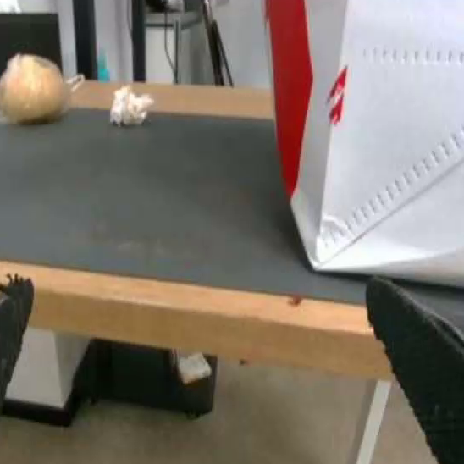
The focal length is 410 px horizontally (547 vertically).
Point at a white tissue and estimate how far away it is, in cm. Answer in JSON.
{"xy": [129, 107], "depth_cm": 53.5}
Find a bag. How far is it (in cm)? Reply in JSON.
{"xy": [426, 101], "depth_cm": 20.5}
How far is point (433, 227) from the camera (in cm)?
21.9
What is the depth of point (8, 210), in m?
0.332
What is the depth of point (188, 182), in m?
0.377
